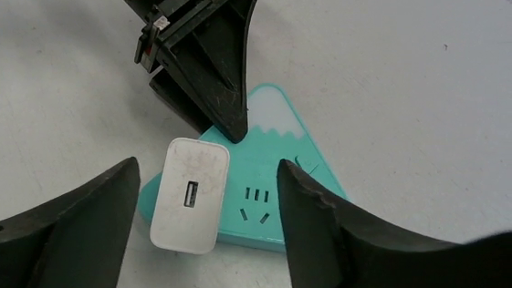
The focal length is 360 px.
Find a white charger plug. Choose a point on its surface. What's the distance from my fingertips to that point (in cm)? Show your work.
Where the fingertips would meet: pixel (206, 168), depth ≈ 14.9 cm
White charger plug: pixel (188, 209), depth ≈ 17.3 cm
Ahead = object depth − fingertip depth = 17.3 − 14.9 = 2.4 cm
Right of the fingertips ≈ -1.0 cm
Down from the fingertips ≈ 2.3 cm
Distance = √(ahead² + right² + down²) = √(2.4² + (-1.0)² + 2.3²) = 3.5 cm
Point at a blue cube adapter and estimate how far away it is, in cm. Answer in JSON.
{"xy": [277, 136], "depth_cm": 25.8}
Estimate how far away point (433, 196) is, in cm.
29.0
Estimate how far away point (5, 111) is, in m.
0.290
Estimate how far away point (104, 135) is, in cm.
28.8
